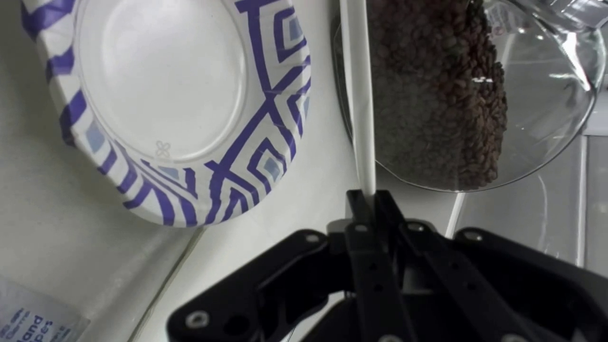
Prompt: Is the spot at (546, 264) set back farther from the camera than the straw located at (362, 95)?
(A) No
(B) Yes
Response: A

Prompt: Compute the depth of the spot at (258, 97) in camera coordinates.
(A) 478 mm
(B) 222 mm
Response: B

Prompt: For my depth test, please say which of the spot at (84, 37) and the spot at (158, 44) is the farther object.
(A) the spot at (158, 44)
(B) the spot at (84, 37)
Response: A

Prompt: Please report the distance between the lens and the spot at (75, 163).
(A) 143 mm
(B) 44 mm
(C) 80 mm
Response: A

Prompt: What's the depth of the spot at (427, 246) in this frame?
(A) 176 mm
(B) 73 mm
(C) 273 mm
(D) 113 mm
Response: D

